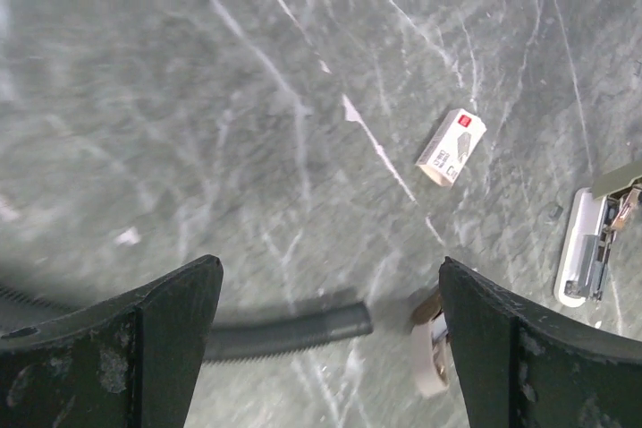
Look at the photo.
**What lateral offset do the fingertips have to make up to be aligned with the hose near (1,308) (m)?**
About 0.189 meters to the left, I think.

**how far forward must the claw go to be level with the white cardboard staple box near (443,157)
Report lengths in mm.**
Close to 138 millimeters.

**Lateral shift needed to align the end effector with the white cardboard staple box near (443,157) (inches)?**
Should be 3.1 inches to the right.

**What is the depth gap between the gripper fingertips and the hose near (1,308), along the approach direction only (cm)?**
It's 1.5 centimeters.

